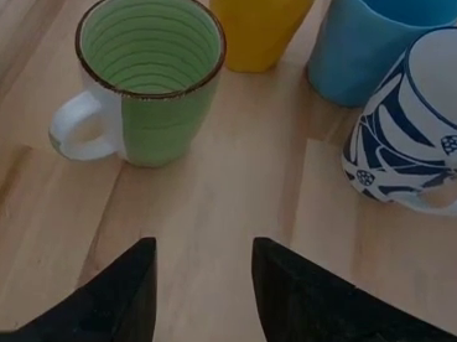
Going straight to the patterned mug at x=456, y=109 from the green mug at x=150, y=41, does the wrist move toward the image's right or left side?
right
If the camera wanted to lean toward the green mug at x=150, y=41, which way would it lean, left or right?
left
